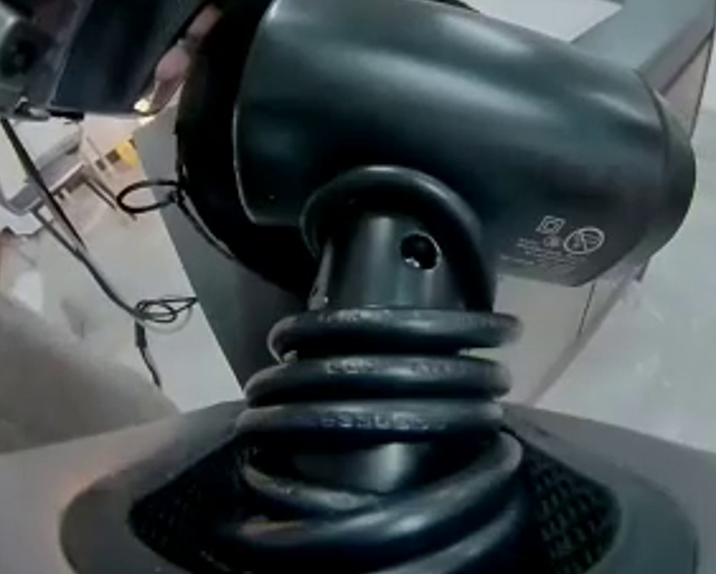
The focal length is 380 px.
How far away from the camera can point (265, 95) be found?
9.1 centimetres

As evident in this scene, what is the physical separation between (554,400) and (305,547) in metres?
0.91

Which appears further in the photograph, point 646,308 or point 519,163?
point 646,308

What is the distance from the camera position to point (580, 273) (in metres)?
0.11

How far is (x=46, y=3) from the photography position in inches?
4.07

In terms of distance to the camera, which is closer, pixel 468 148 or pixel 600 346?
pixel 468 148

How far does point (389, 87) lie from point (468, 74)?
2.2 cm

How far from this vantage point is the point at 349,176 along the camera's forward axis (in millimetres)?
95

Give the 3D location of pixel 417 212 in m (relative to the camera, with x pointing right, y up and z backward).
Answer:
(0.015, 0.019, -0.095)

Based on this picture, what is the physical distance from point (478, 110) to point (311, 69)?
46mm

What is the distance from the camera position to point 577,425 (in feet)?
0.28

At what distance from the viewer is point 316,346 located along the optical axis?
8.9cm

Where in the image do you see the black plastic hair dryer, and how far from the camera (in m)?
(440, 125), 0.092 m

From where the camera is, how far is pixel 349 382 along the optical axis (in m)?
0.08

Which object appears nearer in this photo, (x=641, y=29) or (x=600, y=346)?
(x=641, y=29)

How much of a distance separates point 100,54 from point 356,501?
0.18 metres

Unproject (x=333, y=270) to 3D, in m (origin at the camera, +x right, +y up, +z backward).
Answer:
(-0.006, 0.004, -0.098)

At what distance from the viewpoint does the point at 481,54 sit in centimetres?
8.9
